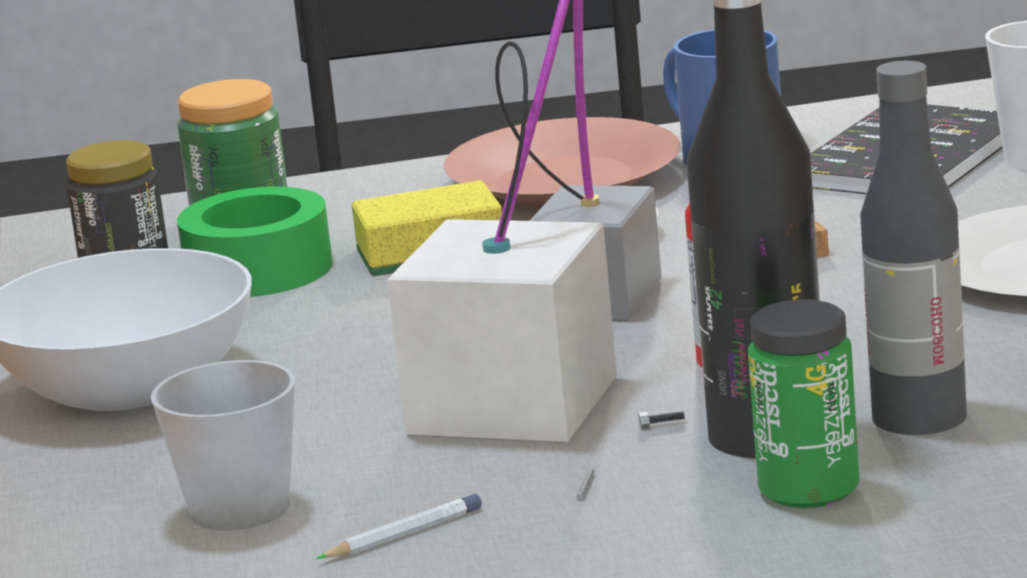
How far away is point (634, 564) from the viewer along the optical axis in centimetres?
173.2

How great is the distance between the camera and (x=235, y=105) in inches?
90.83

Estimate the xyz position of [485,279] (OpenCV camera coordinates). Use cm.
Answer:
(-1.7, -0.6, 188.0)

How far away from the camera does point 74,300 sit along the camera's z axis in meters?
2.123

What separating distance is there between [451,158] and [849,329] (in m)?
0.479

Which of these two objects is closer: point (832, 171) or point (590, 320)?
point (590, 320)

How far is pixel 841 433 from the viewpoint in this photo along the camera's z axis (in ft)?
5.789

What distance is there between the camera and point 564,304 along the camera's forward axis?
188.8cm

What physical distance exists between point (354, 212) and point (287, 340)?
0.575ft

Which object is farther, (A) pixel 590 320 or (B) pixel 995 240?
(B) pixel 995 240

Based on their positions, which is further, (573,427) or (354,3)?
(354,3)

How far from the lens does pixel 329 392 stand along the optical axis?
202.5 cm

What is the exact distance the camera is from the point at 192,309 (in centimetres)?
211.5

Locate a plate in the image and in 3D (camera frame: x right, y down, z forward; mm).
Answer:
(558,150), at (37, -114, 2450)

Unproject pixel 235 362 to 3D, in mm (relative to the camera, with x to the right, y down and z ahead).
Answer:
(-174, 46, 1868)

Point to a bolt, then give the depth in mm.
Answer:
(659,418), 1915 mm

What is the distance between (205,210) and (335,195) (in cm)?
18.0

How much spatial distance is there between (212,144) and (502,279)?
1.652ft

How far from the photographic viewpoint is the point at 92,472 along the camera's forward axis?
1935 mm
